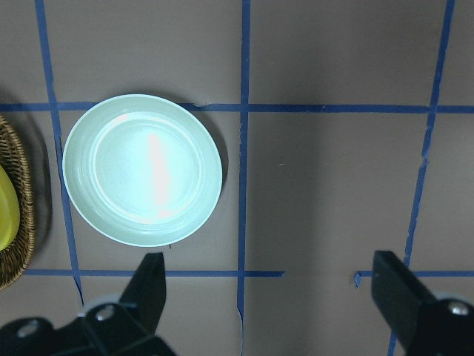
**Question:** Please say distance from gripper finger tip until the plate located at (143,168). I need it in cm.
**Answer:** 32.8 cm

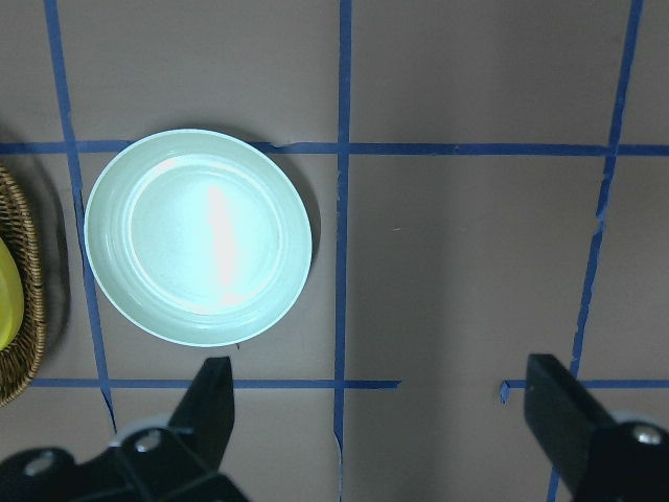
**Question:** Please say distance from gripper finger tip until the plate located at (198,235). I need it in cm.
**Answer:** 32.6 cm

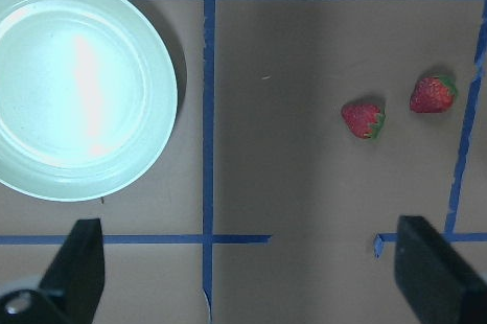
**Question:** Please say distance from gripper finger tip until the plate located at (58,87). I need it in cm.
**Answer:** 31.3 cm

